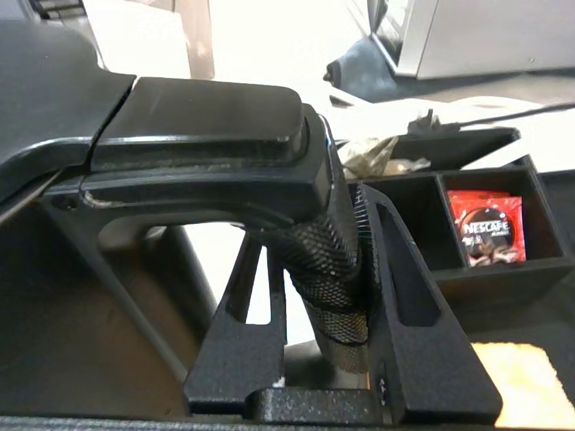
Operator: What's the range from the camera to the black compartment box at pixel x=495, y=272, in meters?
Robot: 0.270m
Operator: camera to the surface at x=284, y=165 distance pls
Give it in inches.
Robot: 3.2in
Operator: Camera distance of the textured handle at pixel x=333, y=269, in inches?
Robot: 3.7in
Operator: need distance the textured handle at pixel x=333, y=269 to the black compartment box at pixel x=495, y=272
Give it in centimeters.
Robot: 22.3cm
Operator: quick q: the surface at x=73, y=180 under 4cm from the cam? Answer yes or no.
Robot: No
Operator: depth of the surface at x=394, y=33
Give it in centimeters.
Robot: 46.3cm
